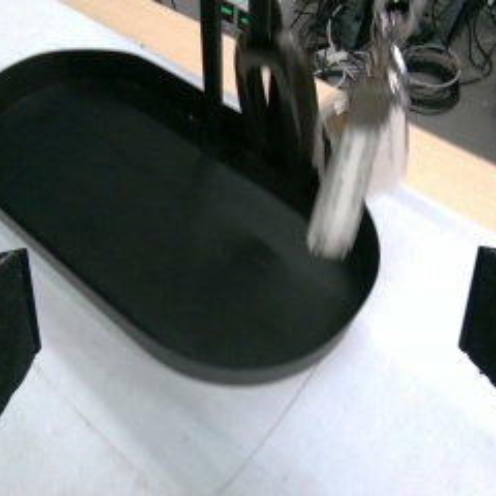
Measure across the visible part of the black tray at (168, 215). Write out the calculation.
Actual size ≈ 14.9 cm
Edge pixels: (97, 294), (234, 113)
Size in pixels = √((234 - 97)² + (294 - 113)²) = 227 px
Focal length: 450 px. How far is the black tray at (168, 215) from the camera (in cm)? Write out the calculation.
Depth = focal length × actual size / size in pixels = 450 × 14.9 / 227 = 29.5 cm
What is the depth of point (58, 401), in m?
0.226
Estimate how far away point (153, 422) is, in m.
0.221
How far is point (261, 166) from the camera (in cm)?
30.3
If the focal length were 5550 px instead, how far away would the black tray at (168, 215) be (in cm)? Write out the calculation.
Depth = focal length × actual size / size in pixels = 5550 × 14.9 / 227 = 364.3 cm
